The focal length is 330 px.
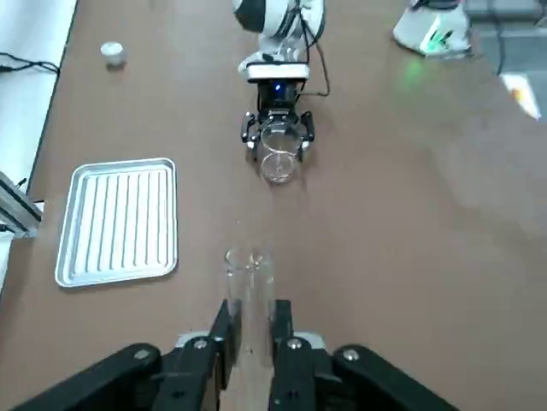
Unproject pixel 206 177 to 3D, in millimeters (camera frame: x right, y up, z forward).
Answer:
(-142, 67, 688)

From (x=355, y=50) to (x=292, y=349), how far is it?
103.1 centimetres

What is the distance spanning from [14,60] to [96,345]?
0.785 meters

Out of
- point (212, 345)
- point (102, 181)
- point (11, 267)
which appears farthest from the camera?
point (102, 181)

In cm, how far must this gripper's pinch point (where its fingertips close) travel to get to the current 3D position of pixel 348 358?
6.4

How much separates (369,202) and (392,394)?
0.629 m

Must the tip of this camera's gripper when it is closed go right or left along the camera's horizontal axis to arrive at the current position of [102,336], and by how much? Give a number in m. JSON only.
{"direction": "left", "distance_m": 0.262}

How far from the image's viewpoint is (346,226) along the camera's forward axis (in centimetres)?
65.3

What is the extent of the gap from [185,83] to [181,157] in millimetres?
243

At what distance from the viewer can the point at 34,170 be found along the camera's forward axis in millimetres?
666

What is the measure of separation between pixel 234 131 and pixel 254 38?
14.85 inches

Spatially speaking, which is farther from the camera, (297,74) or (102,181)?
(102,181)

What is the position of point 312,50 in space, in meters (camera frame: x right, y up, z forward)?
(0.108, 0.462, 0.954)

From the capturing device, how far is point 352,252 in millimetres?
625

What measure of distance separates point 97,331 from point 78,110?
520 millimetres

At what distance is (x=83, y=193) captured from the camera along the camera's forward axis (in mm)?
642

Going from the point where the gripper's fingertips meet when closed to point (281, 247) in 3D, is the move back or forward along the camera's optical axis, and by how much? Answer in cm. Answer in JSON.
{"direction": "forward", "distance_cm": 46.3}

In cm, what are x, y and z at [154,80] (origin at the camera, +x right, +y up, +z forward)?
(-30.6, 32.9, 83.6)

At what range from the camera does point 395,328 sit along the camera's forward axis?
21.92 inches

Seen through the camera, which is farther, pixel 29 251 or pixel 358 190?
pixel 358 190

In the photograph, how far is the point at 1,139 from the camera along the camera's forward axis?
0.708m

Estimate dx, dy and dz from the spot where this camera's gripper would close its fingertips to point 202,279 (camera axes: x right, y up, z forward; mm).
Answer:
(-117, -70, 420)

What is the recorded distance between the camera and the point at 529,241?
0.668 metres

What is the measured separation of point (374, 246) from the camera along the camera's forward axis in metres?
0.635

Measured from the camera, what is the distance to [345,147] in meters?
0.763

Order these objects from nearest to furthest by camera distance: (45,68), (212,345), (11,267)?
(212,345) → (11,267) → (45,68)

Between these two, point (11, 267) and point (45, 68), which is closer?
point (11, 267)
